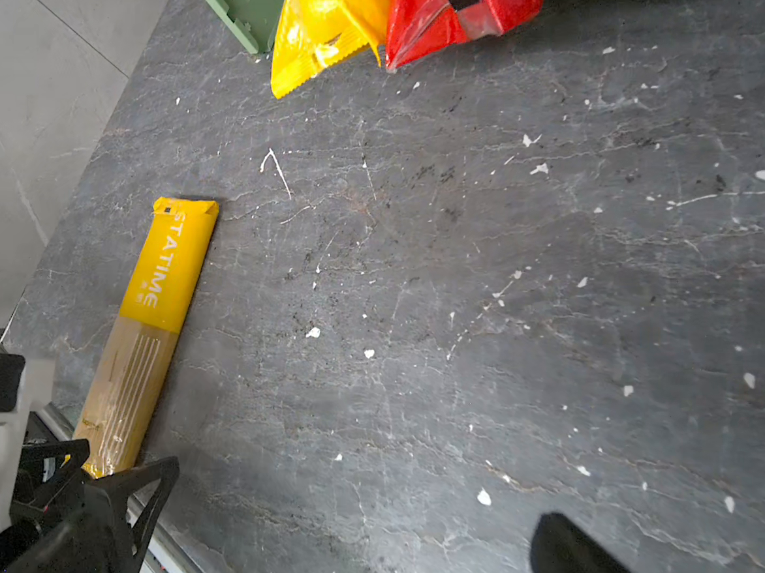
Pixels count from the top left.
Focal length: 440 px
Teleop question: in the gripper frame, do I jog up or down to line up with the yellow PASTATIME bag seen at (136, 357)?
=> down
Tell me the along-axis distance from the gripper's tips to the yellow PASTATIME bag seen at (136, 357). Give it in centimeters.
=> 29.2 cm
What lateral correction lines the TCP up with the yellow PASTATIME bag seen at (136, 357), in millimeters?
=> left: 175 mm
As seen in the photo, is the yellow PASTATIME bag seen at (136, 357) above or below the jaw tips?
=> above
